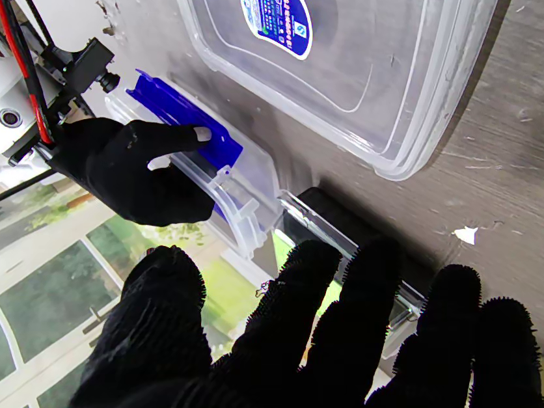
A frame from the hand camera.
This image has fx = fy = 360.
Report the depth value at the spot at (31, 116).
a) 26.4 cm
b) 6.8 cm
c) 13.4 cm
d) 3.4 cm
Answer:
a)
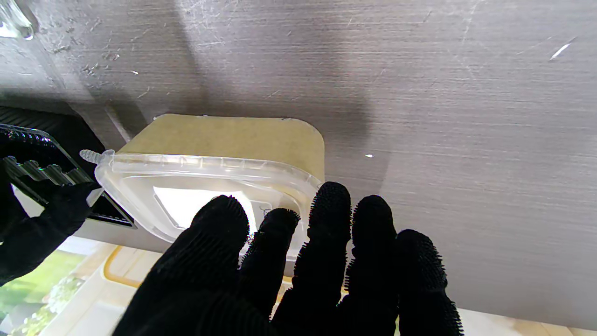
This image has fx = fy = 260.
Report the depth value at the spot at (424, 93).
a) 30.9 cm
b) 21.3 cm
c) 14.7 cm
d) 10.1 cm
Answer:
c)
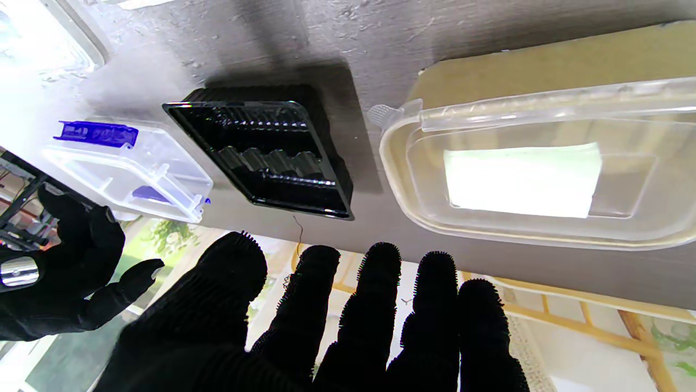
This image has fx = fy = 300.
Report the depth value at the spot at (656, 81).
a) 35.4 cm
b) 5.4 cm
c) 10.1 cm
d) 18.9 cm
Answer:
c)
